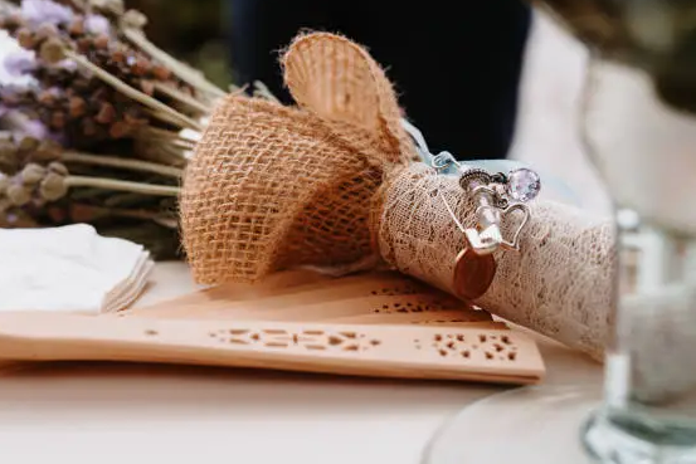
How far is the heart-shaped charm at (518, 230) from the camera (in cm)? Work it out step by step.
Opposite edges: (515, 203), (516, 251)
True span: about 2.3 cm
Apparent span = sqrt((516 - 515)^2 + (251 - 203)^2) = 48 px
Focal length: about 1040 px
Depth = focal length * true span / apparent span = 1040 * 2.3 / 48 = 49.8 cm
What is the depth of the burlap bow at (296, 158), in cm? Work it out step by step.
Opposite edges: (305, 32), (305, 265)
True span: about 13.7 cm
Apparent span = 265 - 32 = 233 px
Depth = focal length * true span / apparent span = 1040 * 13.7 / 233 = 61.2 cm
